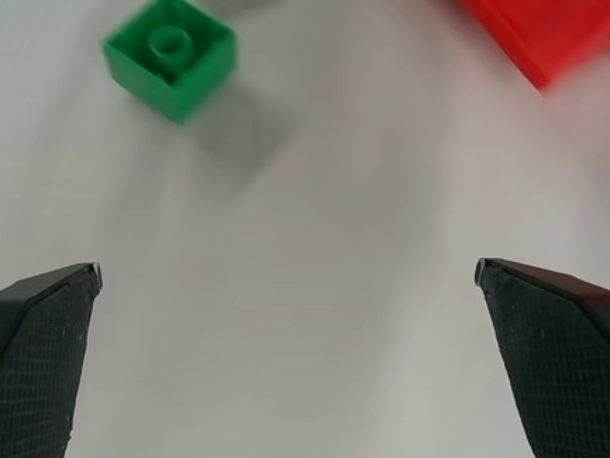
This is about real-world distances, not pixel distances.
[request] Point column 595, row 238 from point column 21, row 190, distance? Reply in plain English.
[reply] The distance from point column 595, row 238 to point column 21, row 190 is 193mm.
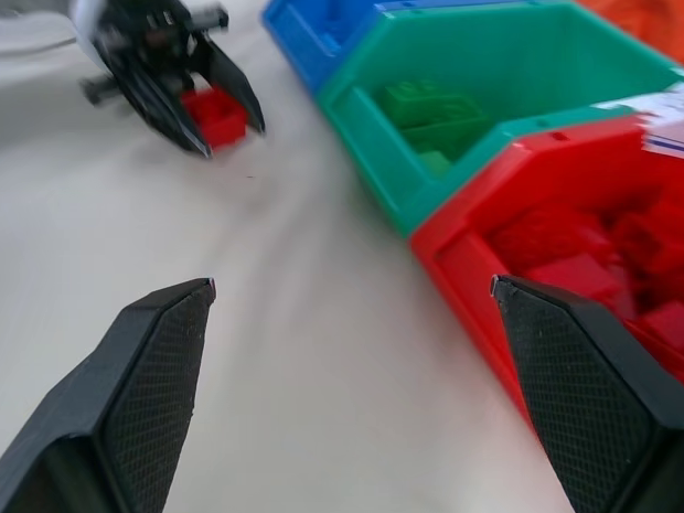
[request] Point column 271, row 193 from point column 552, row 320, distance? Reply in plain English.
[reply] The distance from point column 271, row 193 to point column 552, row 320 is 207mm.
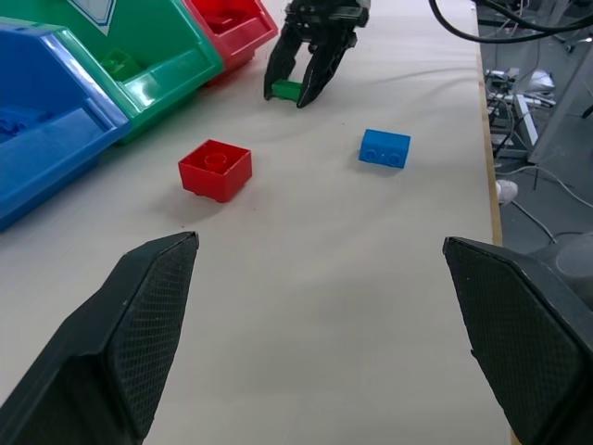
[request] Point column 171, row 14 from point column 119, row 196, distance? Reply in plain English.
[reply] The distance from point column 171, row 14 to point column 119, row 196 is 162mm.
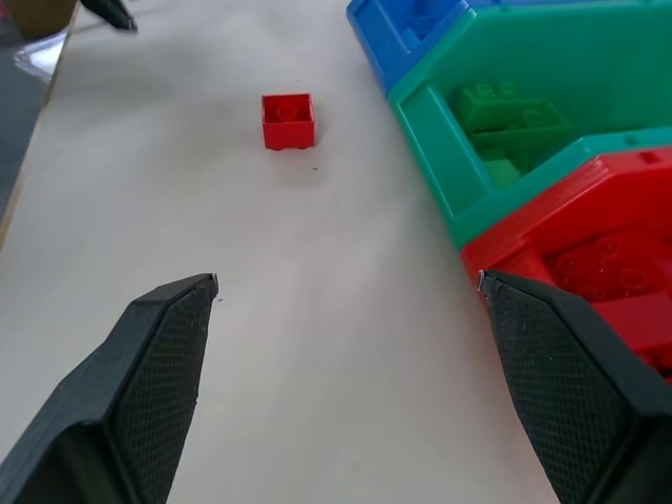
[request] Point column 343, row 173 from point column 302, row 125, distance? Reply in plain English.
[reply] The distance from point column 343, row 173 to point column 302, row 125 is 39mm.
